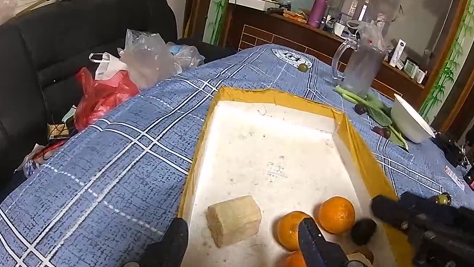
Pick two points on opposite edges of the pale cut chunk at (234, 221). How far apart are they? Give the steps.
True size ≈ 3.2 cm
Endpoints: (229, 199), (240, 241)
Size in the image = √((240 - 229)² + (241 - 199)²) = 43 px
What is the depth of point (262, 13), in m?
1.042
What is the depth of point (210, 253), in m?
0.156
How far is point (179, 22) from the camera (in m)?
1.380
